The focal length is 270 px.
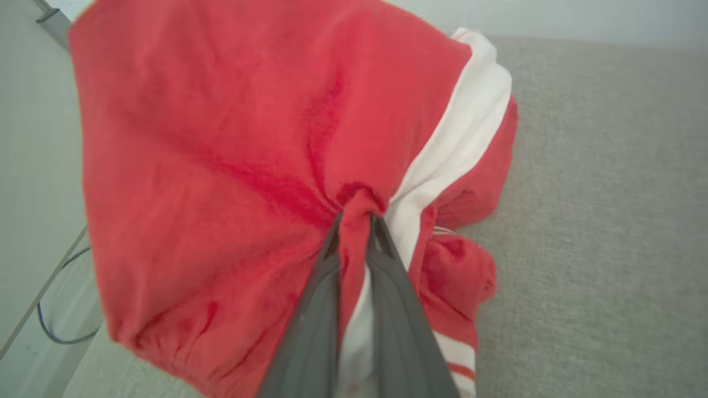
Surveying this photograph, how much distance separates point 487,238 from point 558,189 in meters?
0.053

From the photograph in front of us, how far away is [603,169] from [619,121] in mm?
48

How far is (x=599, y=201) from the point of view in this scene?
0.140 meters

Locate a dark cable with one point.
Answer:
(48, 335)

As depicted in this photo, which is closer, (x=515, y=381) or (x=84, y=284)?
(x=515, y=381)

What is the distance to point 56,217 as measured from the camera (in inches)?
20.90

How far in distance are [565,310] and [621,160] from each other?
0.103m

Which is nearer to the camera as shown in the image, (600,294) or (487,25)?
(600,294)

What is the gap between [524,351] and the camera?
0.371 ft

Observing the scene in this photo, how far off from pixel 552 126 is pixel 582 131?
18 millimetres

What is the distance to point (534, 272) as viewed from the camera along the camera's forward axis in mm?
128

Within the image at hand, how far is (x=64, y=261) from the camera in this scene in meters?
0.584

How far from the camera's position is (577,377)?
10.5 centimetres

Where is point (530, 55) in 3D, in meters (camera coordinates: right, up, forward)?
(0.149, 0.133, 0.221)

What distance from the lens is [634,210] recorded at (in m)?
0.135

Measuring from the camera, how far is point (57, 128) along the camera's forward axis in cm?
49.9

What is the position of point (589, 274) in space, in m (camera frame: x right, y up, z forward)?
(0.111, -0.030, 0.123)

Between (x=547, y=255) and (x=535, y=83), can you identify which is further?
(x=535, y=83)

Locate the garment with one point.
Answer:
(232, 166)
